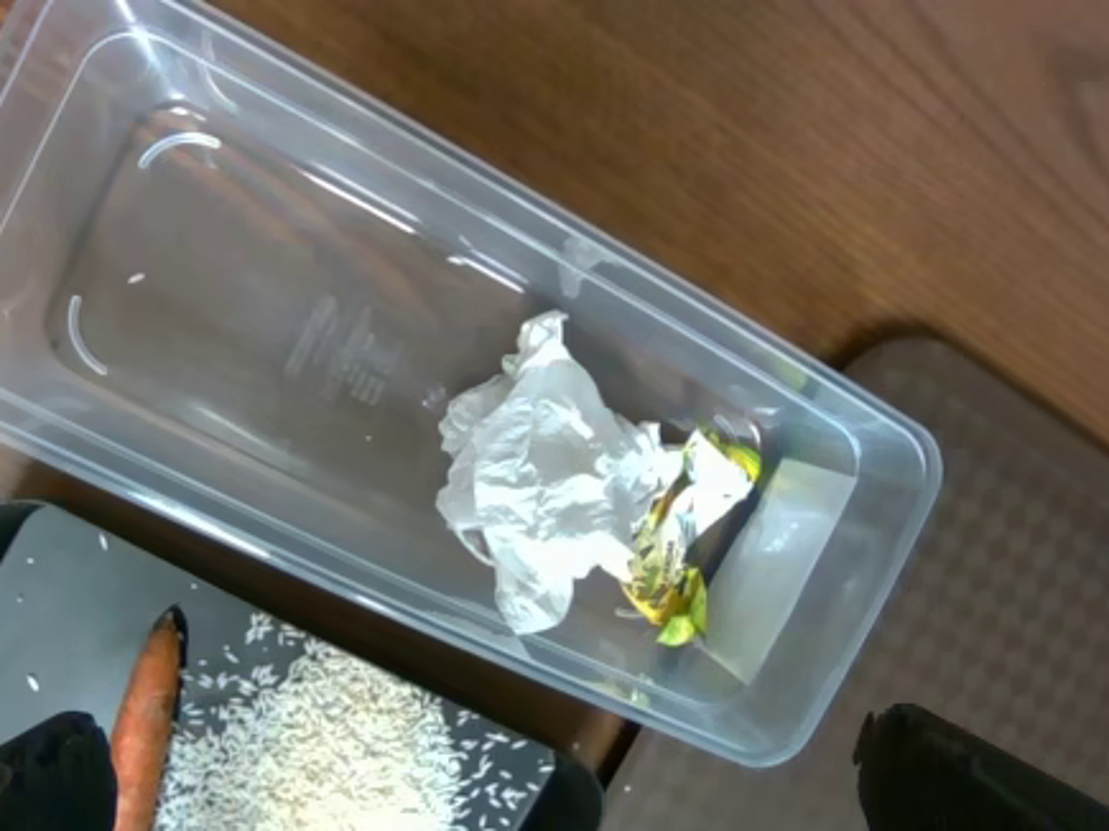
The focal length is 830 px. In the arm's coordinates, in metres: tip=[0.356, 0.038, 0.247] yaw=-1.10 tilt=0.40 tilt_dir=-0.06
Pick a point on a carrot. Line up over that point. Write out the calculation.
Carrot: at (144, 730)
Where the gripper would land: (346, 473)
Offset right in the image ≈ -0.080 m
Offset up in the image ≈ -0.100 m
Image right, in the arm's axes = (cos(yaw), sin(yaw)) = (cos(-1.10), sin(-1.10)) = (0.454, -0.891)
Image up, in the arm's axes = (-sin(yaw), cos(yaw)) = (0.891, 0.454)
Move = offset right · image right + offset up · image up = -0.080 · (0.454, -0.891) + (-0.100) · (0.891, 0.454) = (-0.125, 0.026) m
New position = tip + move = (0.356, 0.038) + (-0.125, 0.026) = (0.231, 0.064) m
Distance to move = √((-0.125)² + 0.026²) = 0.128 m
Lined up before moving (within 0.02 m)? 0.128 ≥ 0.02, so no
